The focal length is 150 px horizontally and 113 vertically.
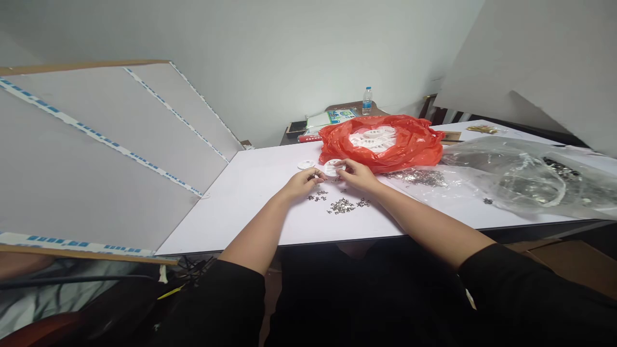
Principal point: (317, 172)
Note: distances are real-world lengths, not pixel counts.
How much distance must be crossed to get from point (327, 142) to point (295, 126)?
0.845m

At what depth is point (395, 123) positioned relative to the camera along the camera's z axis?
0.633 metres

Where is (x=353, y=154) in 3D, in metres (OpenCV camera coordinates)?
(0.097, -0.065, 0.404)

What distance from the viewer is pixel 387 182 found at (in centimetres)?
44.4

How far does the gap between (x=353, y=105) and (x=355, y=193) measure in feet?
4.250

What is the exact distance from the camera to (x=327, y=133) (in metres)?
0.573

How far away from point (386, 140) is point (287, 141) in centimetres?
75.0

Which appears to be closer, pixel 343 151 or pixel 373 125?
pixel 343 151

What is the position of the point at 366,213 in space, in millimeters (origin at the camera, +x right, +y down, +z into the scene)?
(120, 132, 368)

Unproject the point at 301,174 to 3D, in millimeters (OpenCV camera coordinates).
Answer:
(-38, 4, 368)

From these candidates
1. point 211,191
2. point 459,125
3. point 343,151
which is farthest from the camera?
point 459,125

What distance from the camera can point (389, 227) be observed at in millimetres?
333

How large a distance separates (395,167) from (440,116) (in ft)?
4.662

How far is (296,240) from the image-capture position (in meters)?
0.341

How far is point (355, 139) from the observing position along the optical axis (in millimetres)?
572

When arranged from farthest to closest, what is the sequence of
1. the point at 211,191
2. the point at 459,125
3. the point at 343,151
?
the point at 459,125 > the point at 211,191 > the point at 343,151

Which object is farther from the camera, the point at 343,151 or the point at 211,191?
the point at 211,191

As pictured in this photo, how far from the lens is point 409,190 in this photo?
407mm

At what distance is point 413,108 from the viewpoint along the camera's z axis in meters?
1.279

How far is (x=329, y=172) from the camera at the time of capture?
1.437 feet

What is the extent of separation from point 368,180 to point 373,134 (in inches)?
11.83

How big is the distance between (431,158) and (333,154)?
0.284 meters
